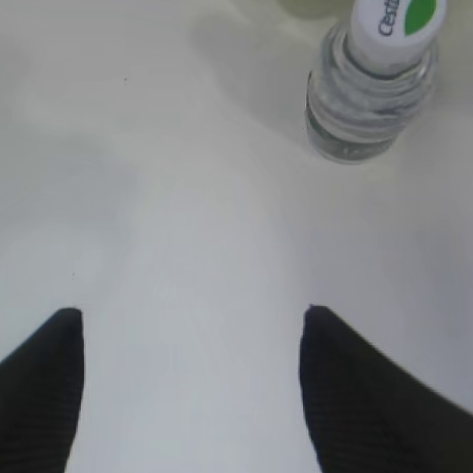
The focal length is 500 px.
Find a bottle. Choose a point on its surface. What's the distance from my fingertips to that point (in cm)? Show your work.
Where the fingertips would meet: pixel (191, 343), depth ~ 12.0 cm
Bottle: pixel (371, 84), depth ~ 21.5 cm
Forward = object depth - fingertip depth = 21.5 - 12.0 = 9.5 cm
Right of the fingertips ~ 7.8 cm
Down from the fingertips ~ -8.5 cm
Distance = sqrt(forward**2 + right**2 + down**2) = sqrt(9.5**2 + 7.8**2 + (-8.5)**2) = 14.9 cm
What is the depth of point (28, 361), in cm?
9.1
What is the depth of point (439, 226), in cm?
33.7
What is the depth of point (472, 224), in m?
0.333
